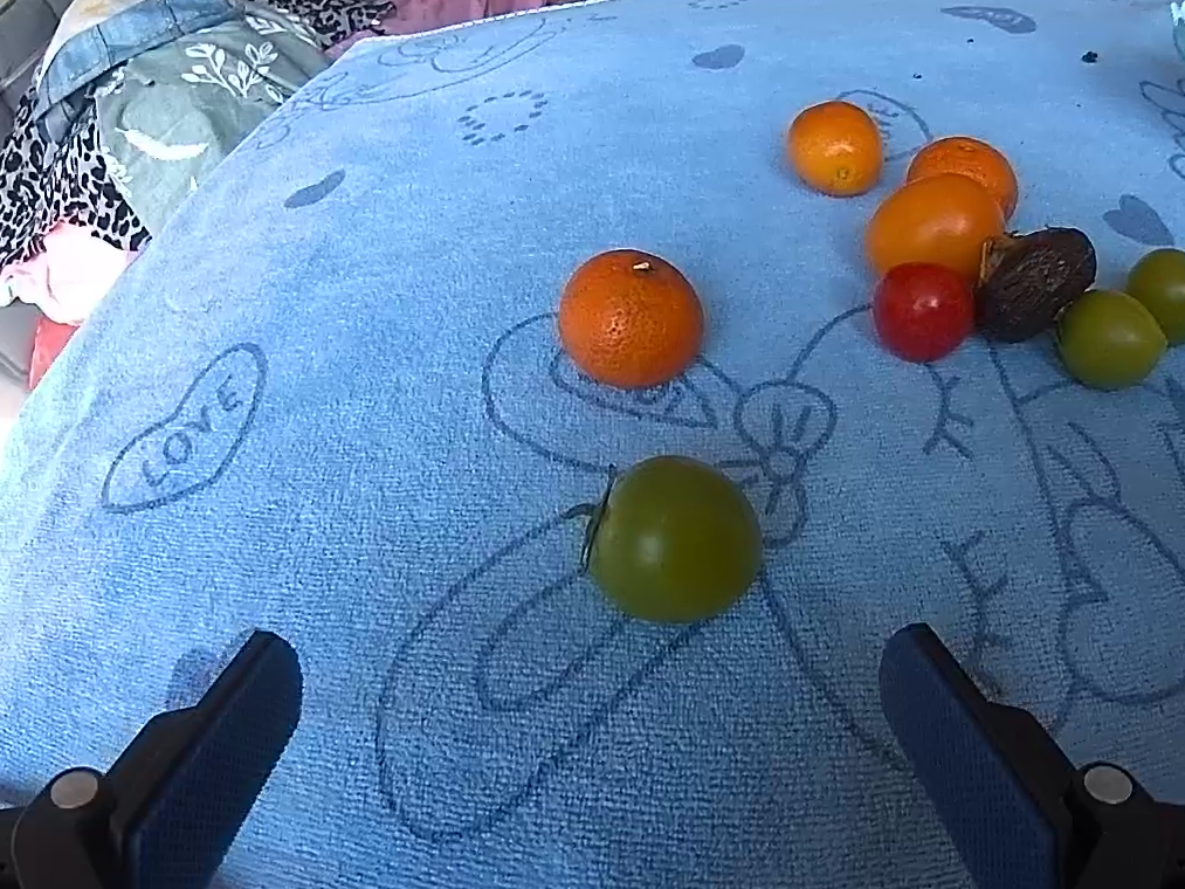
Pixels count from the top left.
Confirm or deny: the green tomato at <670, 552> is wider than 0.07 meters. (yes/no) No
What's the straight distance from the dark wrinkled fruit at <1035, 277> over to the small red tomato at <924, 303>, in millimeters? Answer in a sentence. As the crow flies, the dark wrinkled fruit at <1035, 277> to the small red tomato at <924, 303> is 32 millimeters.
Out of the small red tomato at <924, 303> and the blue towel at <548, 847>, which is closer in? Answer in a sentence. Of the small red tomato at <924, 303> and the blue towel at <548, 847>, the shallower in depth is the blue towel.
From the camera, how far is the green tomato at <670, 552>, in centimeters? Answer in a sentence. The range from the camera to the green tomato at <670, 552> is 13.2 centimeters.
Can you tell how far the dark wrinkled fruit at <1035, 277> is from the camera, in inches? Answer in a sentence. Measured from the camera, the dark wrinkled fruit at <1035, 277> is 6.3 inches away.
